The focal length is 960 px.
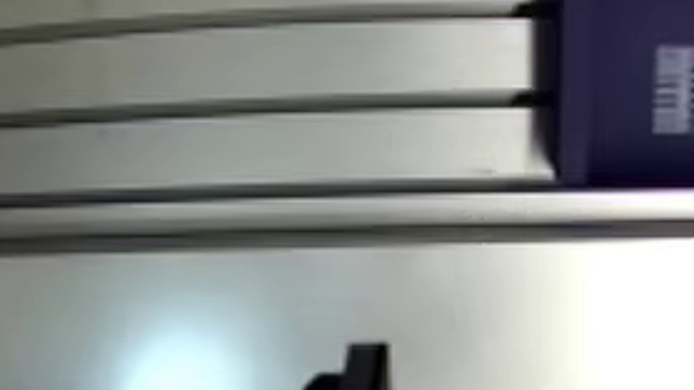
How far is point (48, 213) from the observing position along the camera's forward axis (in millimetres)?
567

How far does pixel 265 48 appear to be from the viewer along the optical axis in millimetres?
525

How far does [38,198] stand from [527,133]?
29.4cm

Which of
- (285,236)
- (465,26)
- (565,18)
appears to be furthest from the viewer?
(285,236)

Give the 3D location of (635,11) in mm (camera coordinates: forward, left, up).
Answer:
(497, -154, 101)

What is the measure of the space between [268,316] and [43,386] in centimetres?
16.1

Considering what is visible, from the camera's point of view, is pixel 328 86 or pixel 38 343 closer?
pixel 328 86

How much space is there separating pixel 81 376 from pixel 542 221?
302 mm

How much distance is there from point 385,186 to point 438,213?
3.4 cm

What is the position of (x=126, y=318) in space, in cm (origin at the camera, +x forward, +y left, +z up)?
(57.1, 13.5, -7.4)

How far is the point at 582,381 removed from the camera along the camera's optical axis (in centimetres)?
56.8

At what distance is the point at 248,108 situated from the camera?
0.54m

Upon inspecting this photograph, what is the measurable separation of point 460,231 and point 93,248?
0.22 m

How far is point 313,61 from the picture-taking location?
52.5cm

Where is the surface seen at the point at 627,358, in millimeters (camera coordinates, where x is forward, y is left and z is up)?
(562, -171, -100)

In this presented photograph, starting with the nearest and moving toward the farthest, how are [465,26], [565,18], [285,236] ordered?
[565,18] < [465,26] < [285,236]

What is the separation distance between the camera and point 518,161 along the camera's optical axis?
0.54 meters

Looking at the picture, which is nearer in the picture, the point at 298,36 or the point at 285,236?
the point at 298,36

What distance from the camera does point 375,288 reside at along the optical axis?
555 mm

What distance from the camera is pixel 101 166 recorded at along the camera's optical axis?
55.4cm

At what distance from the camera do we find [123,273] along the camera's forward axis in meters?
0.56

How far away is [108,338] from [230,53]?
0.19m

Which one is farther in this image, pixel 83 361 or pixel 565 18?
pixel 83 361
